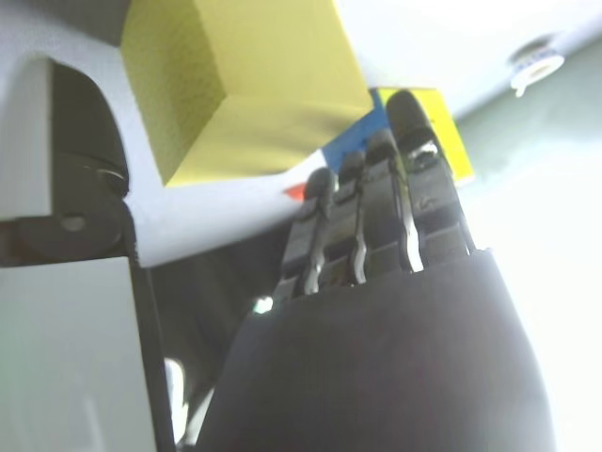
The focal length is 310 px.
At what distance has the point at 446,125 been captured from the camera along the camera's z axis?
0.271m

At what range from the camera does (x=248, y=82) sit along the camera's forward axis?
7.5cm

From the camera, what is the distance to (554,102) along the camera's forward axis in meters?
0.346

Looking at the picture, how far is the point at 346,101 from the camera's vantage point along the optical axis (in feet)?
0.317

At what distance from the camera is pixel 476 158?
43.0 cm

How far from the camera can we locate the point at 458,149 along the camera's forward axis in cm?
27.1

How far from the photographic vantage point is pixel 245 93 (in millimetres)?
74

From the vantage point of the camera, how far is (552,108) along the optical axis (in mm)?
349

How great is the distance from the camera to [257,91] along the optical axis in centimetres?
7.6
